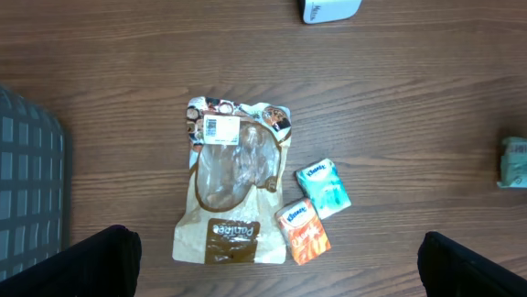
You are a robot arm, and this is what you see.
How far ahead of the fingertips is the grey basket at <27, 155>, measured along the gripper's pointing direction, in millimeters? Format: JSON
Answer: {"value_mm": 200}
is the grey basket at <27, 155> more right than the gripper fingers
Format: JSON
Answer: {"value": false}
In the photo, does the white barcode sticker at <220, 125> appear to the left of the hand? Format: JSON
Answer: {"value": true}
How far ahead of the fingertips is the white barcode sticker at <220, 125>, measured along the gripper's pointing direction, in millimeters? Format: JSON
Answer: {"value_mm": 305}
